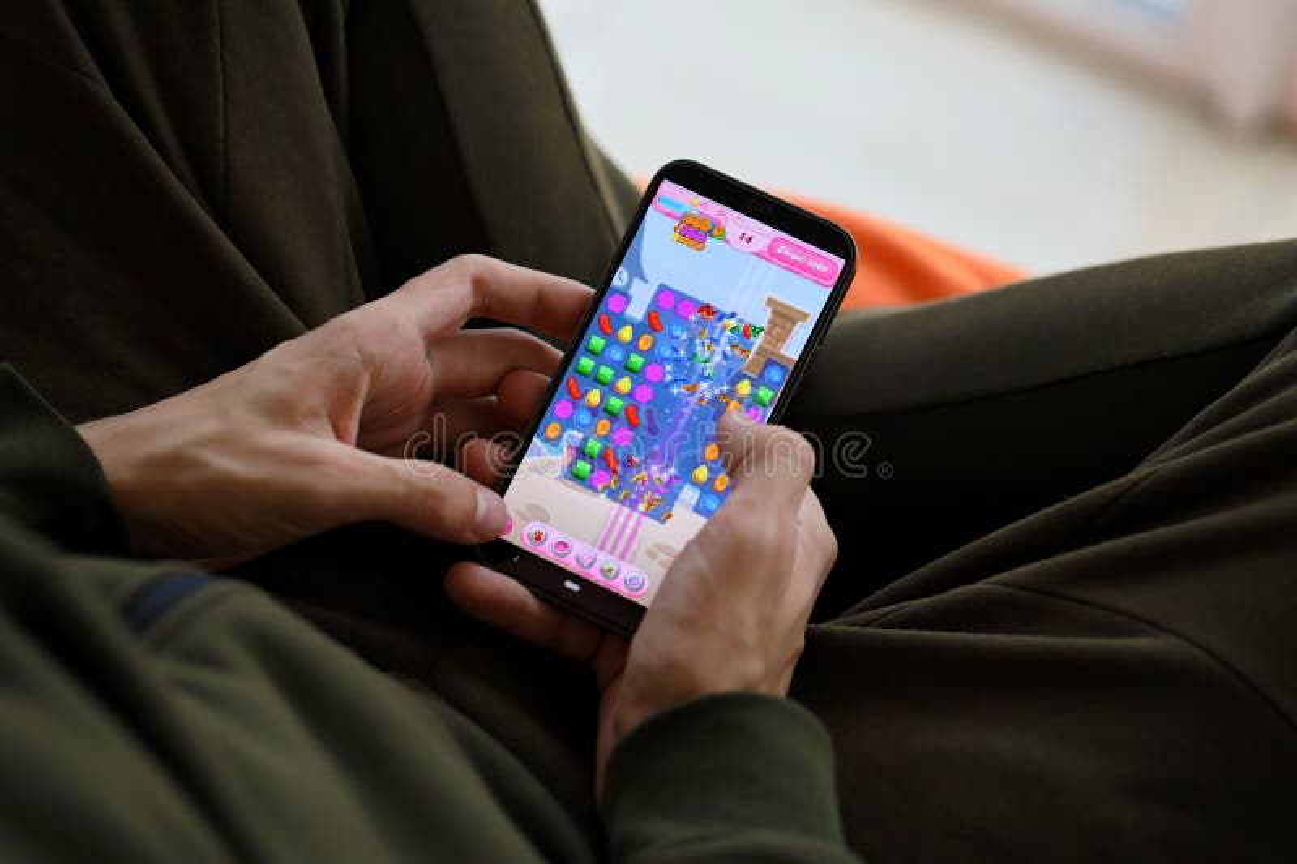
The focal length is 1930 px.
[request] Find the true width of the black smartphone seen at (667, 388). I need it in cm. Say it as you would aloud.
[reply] seven centimetres
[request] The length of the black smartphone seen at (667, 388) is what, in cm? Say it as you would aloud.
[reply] fifteen centimetres
